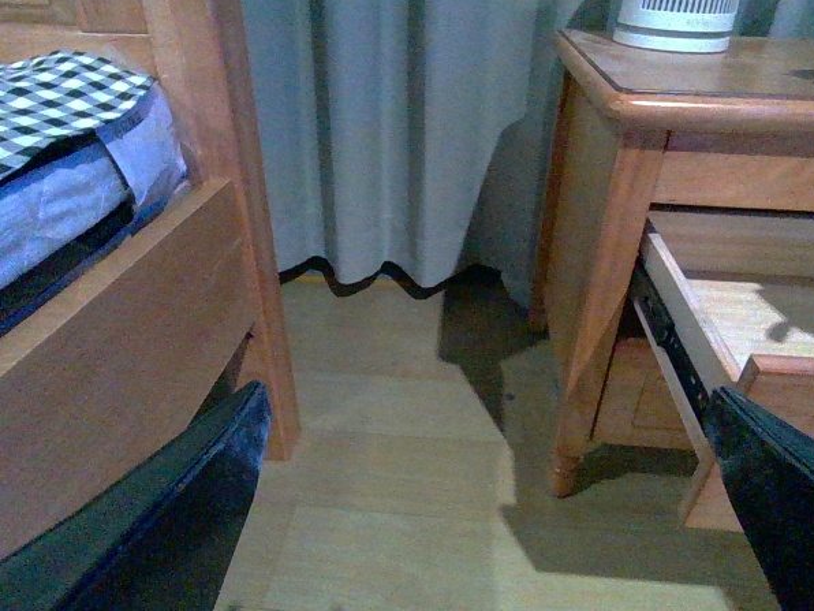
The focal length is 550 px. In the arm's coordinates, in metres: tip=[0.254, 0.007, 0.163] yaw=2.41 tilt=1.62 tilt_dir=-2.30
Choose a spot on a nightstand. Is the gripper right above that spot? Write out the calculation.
Nightstand: at (615, 202)
Going straight down, the gripper lands: below the picture
Gap right in the picture ≈ 0.145 m
Gap up in the picture ≈ 0.364 m
Picture right, in the arm's axes = (cos(yaw), sin(yaw)) = (cos(2.41), sin(2.41)) = (-0.744, 0.668)
Picture up, in the arm's axes = (-sin(yaw), cos(yaw)) = (-0.668, -0.744)
Move = gap right · picture right + gap up · picture up = 0.145 · (-0.744, 0.668) + 0.364 · (-0.668, -0.744) = (-0.351, -0.174) m
Target = tip + move = (0.254, 0.007) + (-0.351, -0.174) = (-0.097, -0.167) m
Length of the move = √((-0.351)² + (-0.174)²) = 0.392 m
Lined up (within 0.02 m)? 0.392 ≥ 0.02, so no
